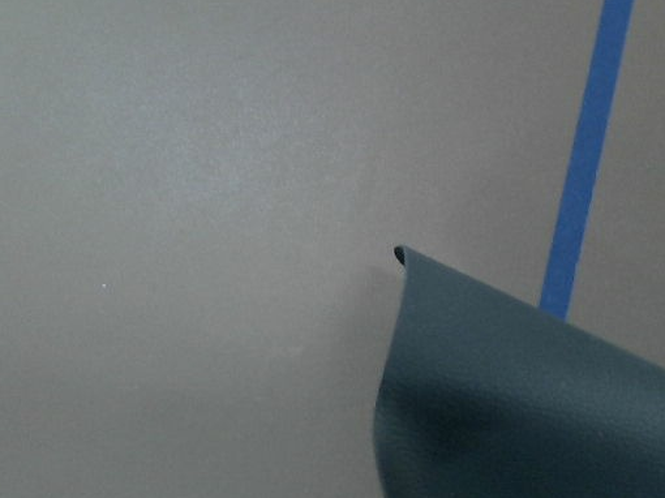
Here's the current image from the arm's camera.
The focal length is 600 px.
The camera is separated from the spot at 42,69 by 0.29 m.
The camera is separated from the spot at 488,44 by 0.22 m.
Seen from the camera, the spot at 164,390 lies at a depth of 0.25 m.
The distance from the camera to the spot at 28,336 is 0.27 m.
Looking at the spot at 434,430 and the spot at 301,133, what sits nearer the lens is the spot at 434,430.
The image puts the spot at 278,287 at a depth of 0.24 m.
